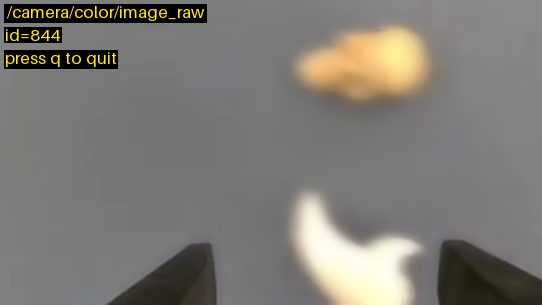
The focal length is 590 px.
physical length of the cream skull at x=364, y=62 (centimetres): 2.7
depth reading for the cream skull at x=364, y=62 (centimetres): 11.8
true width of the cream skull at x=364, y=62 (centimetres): 1.4
